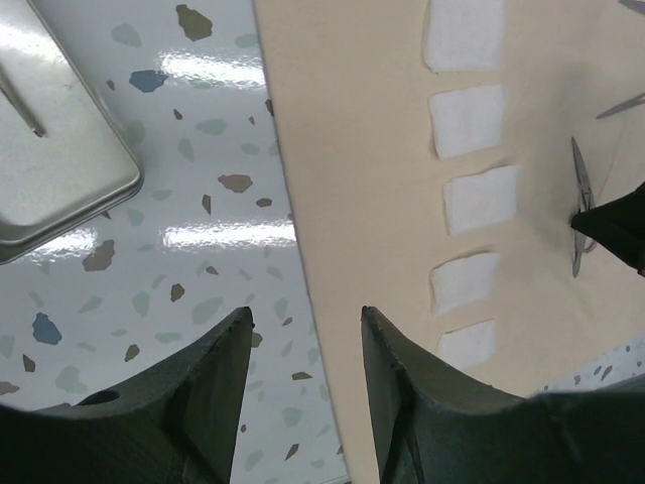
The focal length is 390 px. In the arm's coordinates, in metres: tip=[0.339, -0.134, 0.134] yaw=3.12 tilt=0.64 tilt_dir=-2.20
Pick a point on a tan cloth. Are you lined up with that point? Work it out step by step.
Tan cloth: pixel (353, 83)
Spot straight below the gripper: (239, 226)
Error right in the picture ≈ 0.078 m
Error up in the picture ≈ 0.088 m
Picture right, in the arm's axes = (cos(yaw), sin(yaw)) = (cos(3.12), sin(3.12)) = (-1.000, 0.022)
Picture up, in the arm's axes = (-sin(yaw), cos(yaw)) = (-0.022, -1.000)
Move = error right × picture right + error up × picture up = 0.078 × (-1.000, 0.022) + 0.088 × (-0.022, -1.000) = (-0.080, -0.086) m
New position = tip + move = (0.339, -0.134) + (-0.080, -0.086) = (0.259, -0.220) m
Length of the move = √((-0.080)² + (-0.086)²) = 0.117 m
Lined up (within 0.02 m)? 0.117 ≥ 0.02, so no
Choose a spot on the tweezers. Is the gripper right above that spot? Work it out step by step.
Tweezers: pixel (606, 115)
Spot straight below the gripper: (239, 226)
Error right in the picture ≈ 0.345 m
Error up in the picture ≈ 0.070 m
Picture right, in the arm's axes = (cos(yaw), sin(yaw)) = (cos(3.12), sin(3.12)) = (-1.000, 0.022)
Picture up, in the arm's axes = (-sin(yaw), cos(yaw)) = (-0.022, -1.000)
Move = error right × picture right + error up × picture up = 0.345 × (-1.000, 0.022) + 0.070 × (-0.022, -1.000) = (-0.347, -0.062) m
New position = tip + move = (0.339, -0.134) + (-0.347, -0.062) = (-0.008, -0.196) m
Length of the move = √((-0.347)² + (-0.062)²) = 0.352 m
Lined up (within 0.02 m)? 0.352 ≥ 0.02, so no
